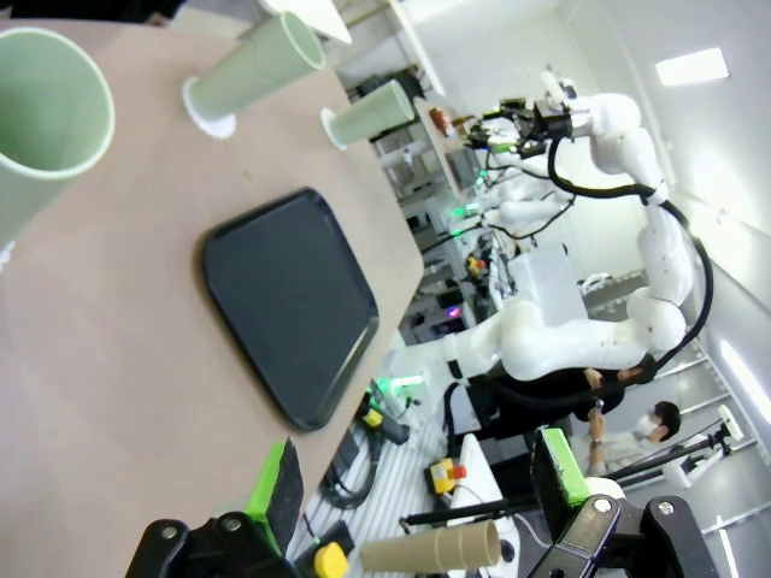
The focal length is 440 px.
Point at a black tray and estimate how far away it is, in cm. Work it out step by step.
Location: (290, 292)
Endpoints: (250, 213), (343, 393)
Apparent size = √((343 − 250)² + (393 − 213)²) = 203 px
Actual size ≈ 26.3 cm
Distance from the camera = focal length × actual size ÷ apparent size = 440 × 26.3 ÷ 203 = 57.0 cm
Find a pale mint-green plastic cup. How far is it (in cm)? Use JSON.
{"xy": [282, 51], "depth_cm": 42.0}
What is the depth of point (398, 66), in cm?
385.6
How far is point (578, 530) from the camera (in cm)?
8.0
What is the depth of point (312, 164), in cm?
74.1
